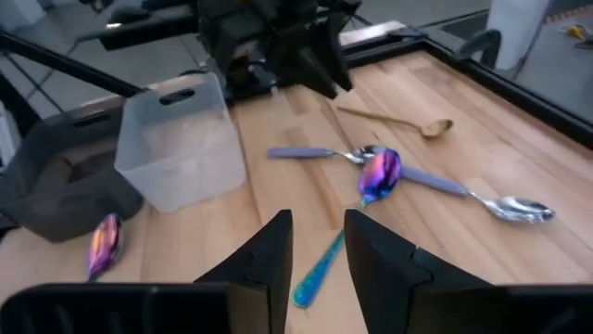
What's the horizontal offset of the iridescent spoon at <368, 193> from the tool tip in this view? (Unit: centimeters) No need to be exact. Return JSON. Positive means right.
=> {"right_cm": 7}
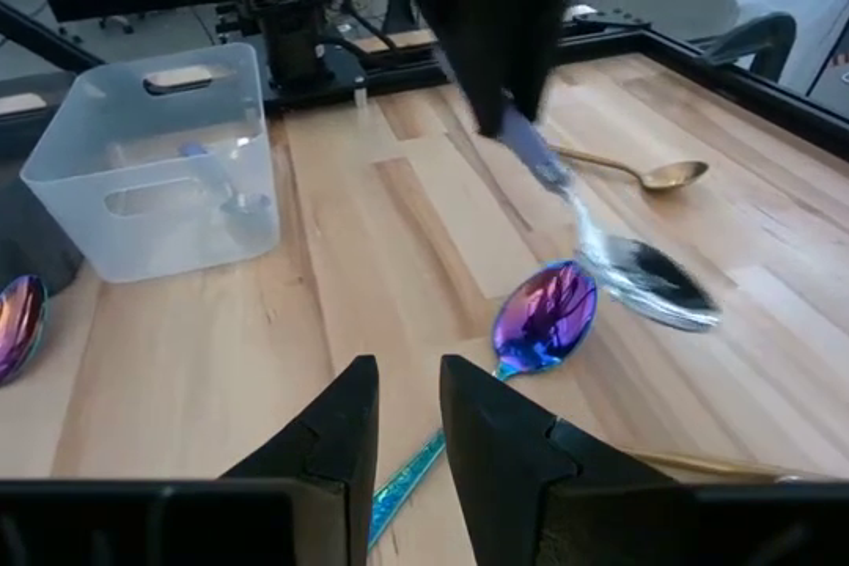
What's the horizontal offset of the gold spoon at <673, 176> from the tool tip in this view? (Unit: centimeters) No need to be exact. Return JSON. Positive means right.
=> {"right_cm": 21}
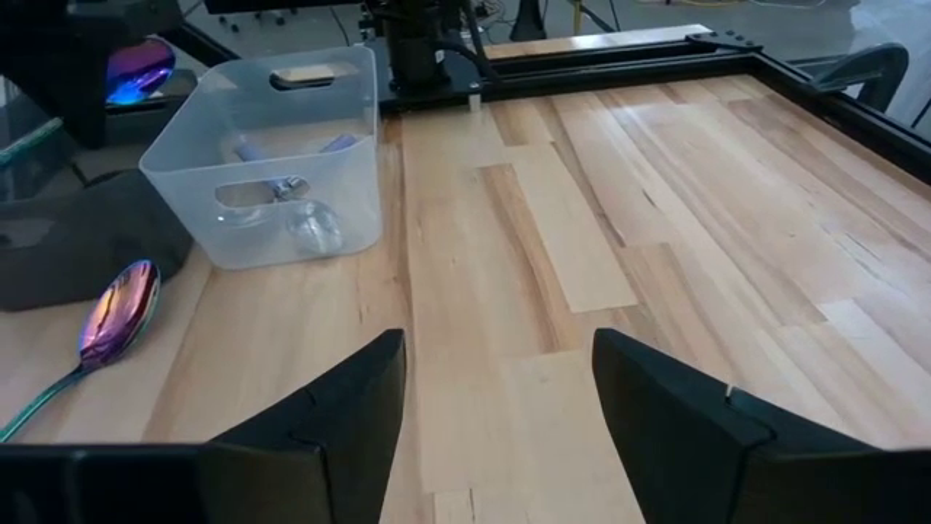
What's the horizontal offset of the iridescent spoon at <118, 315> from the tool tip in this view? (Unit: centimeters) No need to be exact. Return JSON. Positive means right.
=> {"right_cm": -21}
